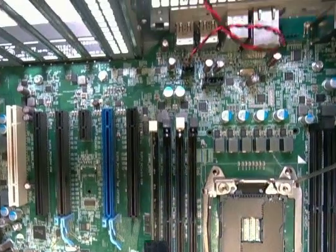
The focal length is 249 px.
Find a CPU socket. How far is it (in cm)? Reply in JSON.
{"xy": [253, 229], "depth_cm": 20.1}
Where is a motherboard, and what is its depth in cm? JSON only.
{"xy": [86, 113], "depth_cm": 20.9}
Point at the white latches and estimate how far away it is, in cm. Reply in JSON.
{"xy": [153, 125], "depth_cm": 19.1}
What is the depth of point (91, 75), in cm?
21.6
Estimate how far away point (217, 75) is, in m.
0.196
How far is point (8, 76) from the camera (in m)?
0.224
